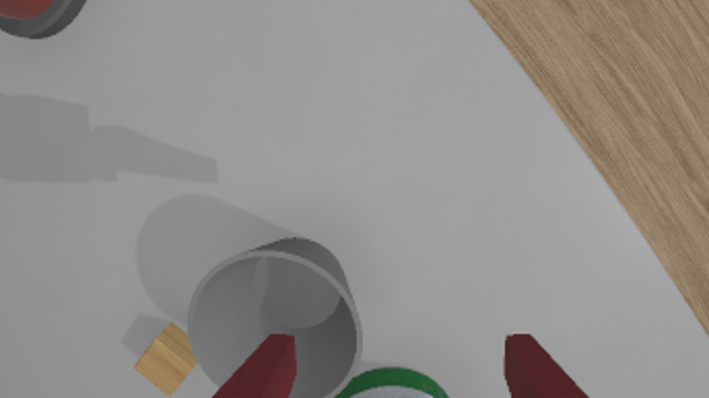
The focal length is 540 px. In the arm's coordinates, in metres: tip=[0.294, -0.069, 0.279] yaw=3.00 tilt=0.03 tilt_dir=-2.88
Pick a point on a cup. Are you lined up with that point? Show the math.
Cup: pixel (279, 308)
Where the gripper would land: (391, 222)
Gap right in the image ≈ -0.071 m
Gap up in the image ≈ -0.056 m
Image right, in the arm's axes = (cos(yaw), sin(yaw)) = (cos(3.00), sin(3.00)) = (-0.990, 0.141)
Image up, in the arm's axes = (-sin(yaw), cos(yaw)) = (-0.141, -0.990)
Move = gap right × image right + gap up × image up = -0.071 × (-0.990, 0.141) + (-0.056) × (-0.141, -0.990) = (0.078, 0.045) m
New position = tip + move = (0.294, -0.069) + (0.078, 0.045) = (0.372, -0.024) m
Length of the move = √(0.078² + 0.045²) = 0.090 m
Lined up (within 0.02 m)? 0.090 ≥ 0.02, so no
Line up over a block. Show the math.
Block: pixel (167, 359)
Where the gripper would land: (391, 222)
Gap right in the image ≈ -0.140 m
Gap up in the image ≈ -0.086 m
Image right, in the arm's axes = (cos(yaw), sin(yaw)) = (cos(3.00), sin(3.00)) = (-0.990, 0.141)
Image up, in the arm's axes = (-sin(yaw), cos(yaw)) = (-0.141, -0.990)
Move = gap right × image right + gap up × image up = -0.140 × (-0.990, 0.141) + (-0.086) × (-0.141, -0.990) = (0.151, 0.065) m
New position = tip + move = (0.294, -0.069) + (0.151, 0.065) = (0.445, -0.004) m
Length of the move = √(0.151² + 0.065²) = 0.164 m
Already lined up (within 0.02 m)? 0.164 ≥ 0.02, so no
